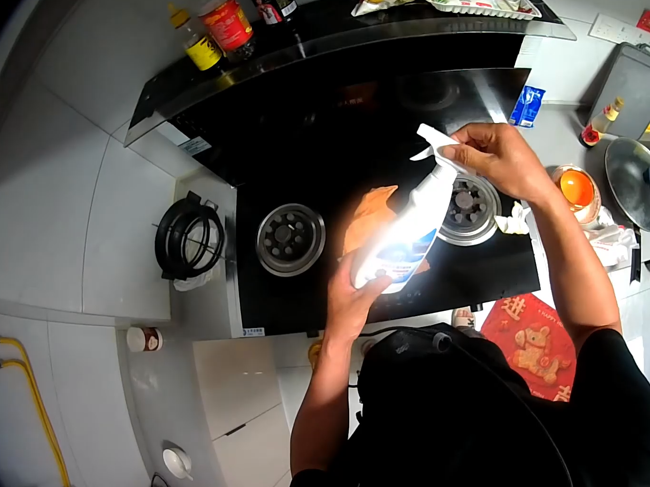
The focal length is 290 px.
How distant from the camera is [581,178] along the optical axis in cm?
54.8

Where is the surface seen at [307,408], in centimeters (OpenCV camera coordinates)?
(-3.9, 25.9, 41.2)

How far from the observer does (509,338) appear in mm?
1245

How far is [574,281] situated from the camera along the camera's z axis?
273mm

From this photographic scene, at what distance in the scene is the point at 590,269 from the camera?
0.852ft

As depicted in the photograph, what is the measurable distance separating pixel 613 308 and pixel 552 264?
0.424 feet

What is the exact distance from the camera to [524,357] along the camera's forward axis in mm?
1202

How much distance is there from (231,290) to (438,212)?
69.9cm

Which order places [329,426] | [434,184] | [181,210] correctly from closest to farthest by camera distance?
[434,184], [329,426], [181,210]

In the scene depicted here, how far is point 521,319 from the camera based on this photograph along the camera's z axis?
124.7cm

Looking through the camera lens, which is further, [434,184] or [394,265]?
[394,265]

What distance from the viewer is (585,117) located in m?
0.664

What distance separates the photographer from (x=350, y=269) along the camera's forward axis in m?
0.448

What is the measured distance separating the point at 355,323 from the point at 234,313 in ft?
1.809

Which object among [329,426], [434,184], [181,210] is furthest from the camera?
[181,210]

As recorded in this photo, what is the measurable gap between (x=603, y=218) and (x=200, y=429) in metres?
1.605

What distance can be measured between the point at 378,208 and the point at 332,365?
0.447 meters

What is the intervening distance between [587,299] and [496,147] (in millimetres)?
242

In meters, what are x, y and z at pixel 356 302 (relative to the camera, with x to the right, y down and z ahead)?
(0.046, 0.088, 0.430)

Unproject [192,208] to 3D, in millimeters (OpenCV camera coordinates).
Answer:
(-432, -115, 865)

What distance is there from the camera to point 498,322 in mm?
1300

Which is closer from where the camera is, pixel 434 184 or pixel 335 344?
pixel 434 184

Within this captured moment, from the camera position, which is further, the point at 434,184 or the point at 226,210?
the point at 226,210
